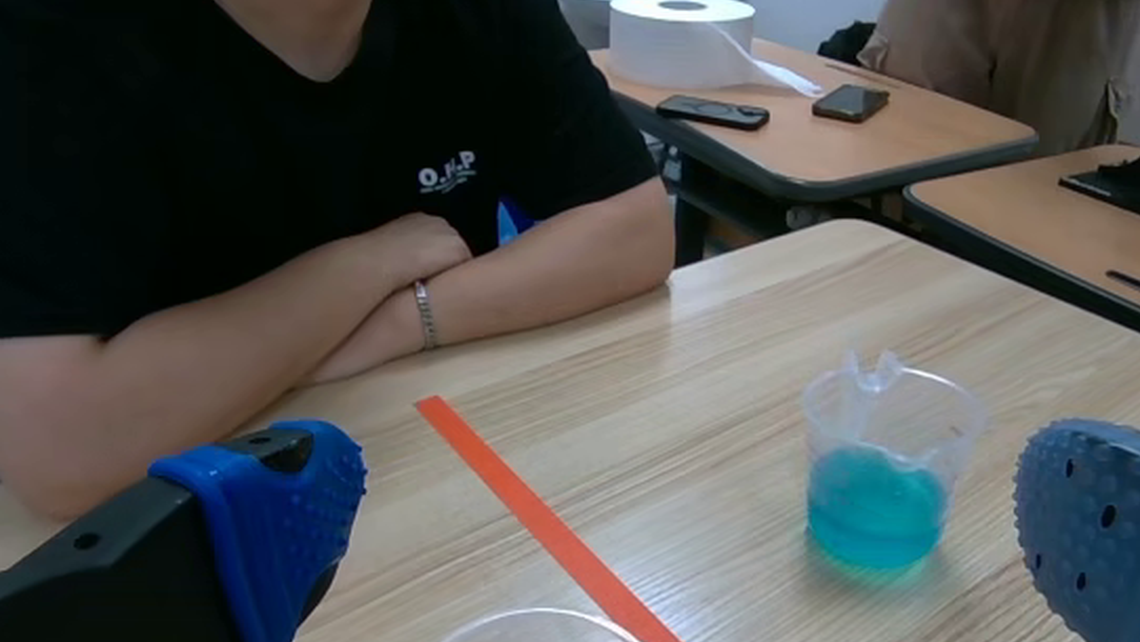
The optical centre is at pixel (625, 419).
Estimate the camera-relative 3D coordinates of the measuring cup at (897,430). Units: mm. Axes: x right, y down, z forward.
161, 6, 489
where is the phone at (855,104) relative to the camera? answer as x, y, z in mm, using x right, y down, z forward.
336, -464, 1205
